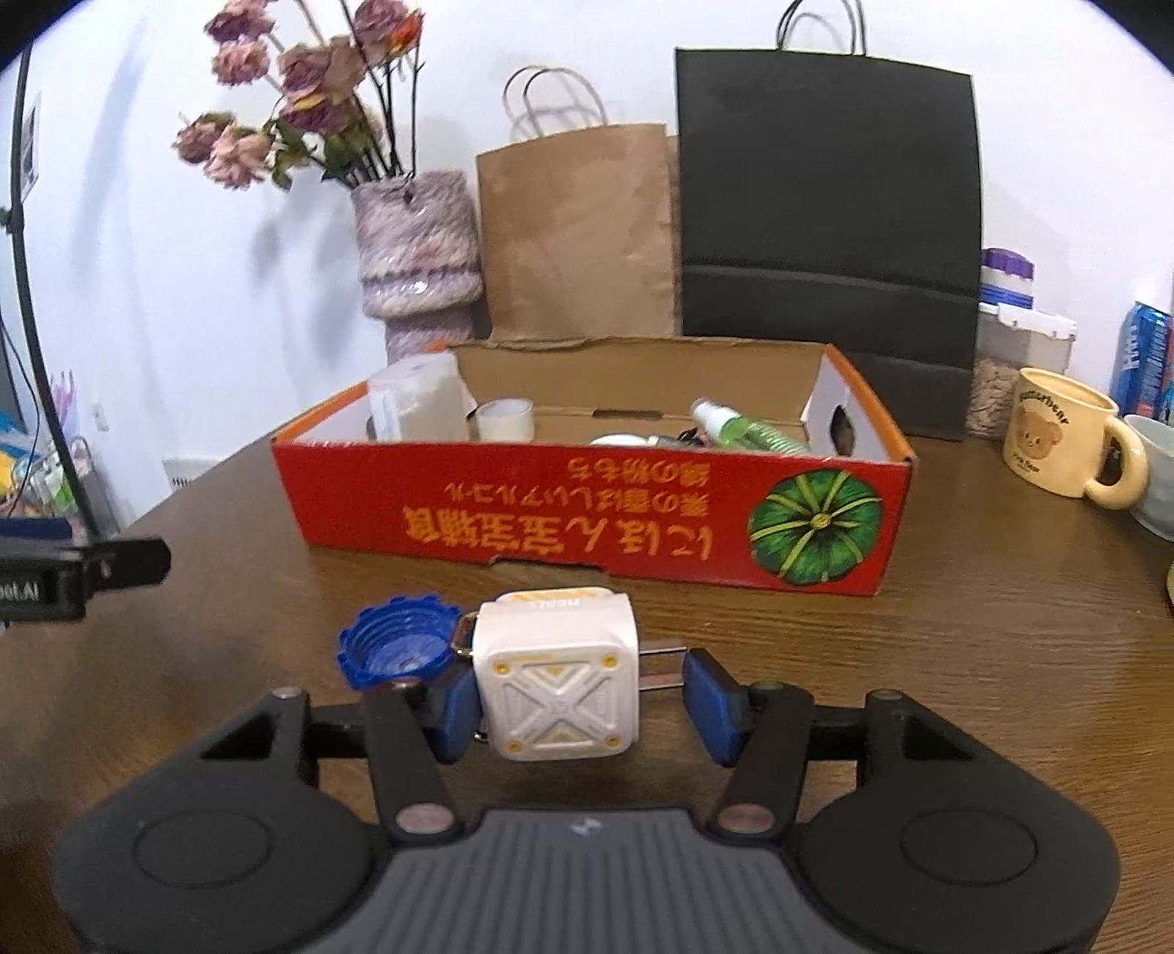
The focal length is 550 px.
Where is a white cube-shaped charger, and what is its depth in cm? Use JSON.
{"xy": [562, 679], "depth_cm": 12.4}
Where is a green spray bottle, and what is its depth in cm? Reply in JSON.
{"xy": [742, 430], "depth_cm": 29.8}
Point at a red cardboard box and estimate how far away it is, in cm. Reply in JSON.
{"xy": [588, 514], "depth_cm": 24.3}
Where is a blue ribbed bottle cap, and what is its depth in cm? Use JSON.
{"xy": [397, 650], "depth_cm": 20.9}
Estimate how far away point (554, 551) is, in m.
0.261
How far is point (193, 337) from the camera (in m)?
0.775
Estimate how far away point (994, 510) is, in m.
0.291
